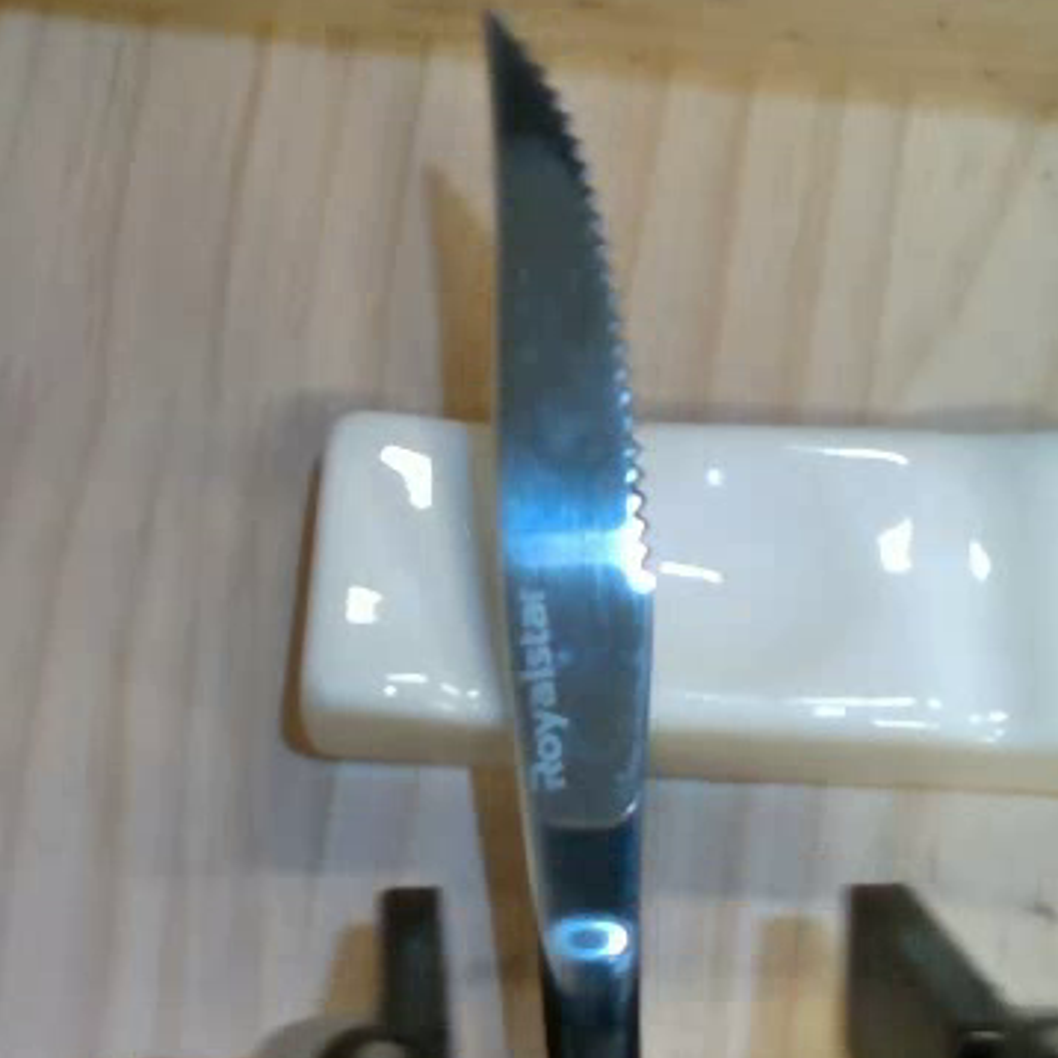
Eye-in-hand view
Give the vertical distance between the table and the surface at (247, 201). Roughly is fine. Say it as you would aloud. Zero inches.
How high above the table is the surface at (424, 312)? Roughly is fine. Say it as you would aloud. Zero inches.
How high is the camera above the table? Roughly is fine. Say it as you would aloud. Nine inches.
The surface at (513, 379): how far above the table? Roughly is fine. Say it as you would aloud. One inch.
